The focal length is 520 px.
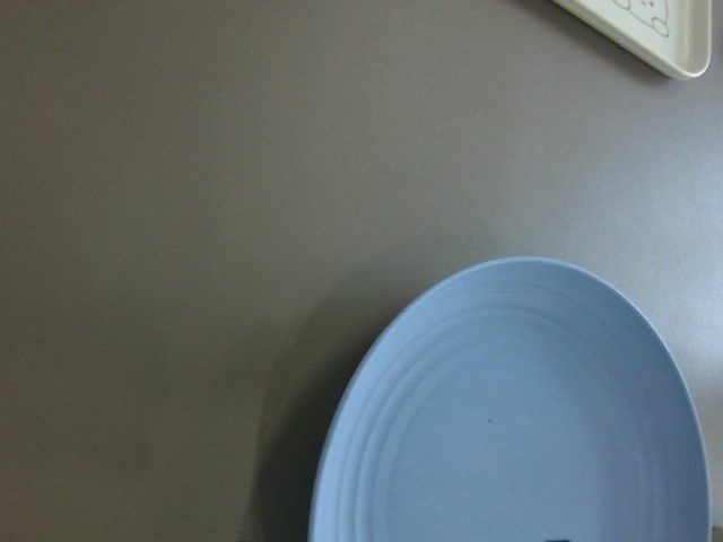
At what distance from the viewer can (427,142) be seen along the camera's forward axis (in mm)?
265

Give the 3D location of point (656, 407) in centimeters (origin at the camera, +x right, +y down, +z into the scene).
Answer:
(16.0, 7.2, 28.3)

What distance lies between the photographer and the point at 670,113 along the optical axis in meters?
0.360

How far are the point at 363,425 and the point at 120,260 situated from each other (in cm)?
11.2

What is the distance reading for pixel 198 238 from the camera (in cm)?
20.8

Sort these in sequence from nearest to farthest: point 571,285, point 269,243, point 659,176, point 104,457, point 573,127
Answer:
point 104,457 → point 269,243 → point 571,285 → point 573,127 → point 659,176

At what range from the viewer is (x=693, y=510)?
279 mm

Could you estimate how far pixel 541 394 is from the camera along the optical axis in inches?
10.46

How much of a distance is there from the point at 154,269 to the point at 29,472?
79 millimetres

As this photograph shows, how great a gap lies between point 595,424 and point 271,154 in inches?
8.50

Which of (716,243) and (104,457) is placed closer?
(104,457)

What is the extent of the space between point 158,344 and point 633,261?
275 mm

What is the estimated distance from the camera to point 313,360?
22.2 centimetres

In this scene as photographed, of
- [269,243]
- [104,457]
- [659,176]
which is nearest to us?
[104,457]

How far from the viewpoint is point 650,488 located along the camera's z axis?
11.11 inches

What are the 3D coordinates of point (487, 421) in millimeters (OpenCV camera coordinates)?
(60, 71, 249)

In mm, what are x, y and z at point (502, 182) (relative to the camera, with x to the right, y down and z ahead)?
(76, -49, 283)

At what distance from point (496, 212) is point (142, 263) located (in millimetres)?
176

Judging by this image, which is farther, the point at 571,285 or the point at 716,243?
the point at 716,243

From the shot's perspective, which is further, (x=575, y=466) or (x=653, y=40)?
(x=653, y=40)

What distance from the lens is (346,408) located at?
195 millimetres

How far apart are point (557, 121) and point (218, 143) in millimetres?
201

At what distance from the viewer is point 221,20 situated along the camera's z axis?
0.226 metres
